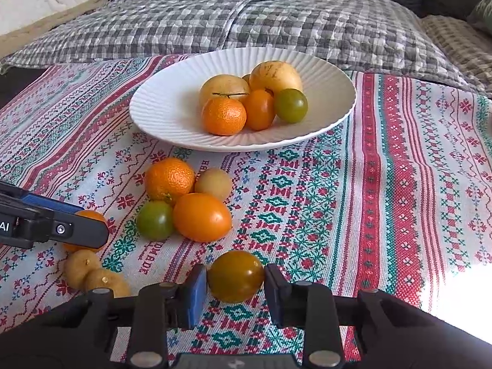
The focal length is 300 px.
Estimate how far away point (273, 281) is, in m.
0.11
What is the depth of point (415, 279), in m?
0.15
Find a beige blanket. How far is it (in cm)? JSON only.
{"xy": [14, 2], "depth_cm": 76.6}
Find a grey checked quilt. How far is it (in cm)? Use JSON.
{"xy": [237, 14], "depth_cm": 41.5}
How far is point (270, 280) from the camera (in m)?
0.12
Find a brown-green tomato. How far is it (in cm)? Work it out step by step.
Position in the image: (236, 276)
Endpoints: (235, 250), (235, 303)
Apparent size = 303 − 250 = 53 px
Physical size ≈ 2.6 cm
Distance from the camera = focal length × physical size ÷ apparent size = 300 × 2.6 ÷ 53 = 14.7 cm
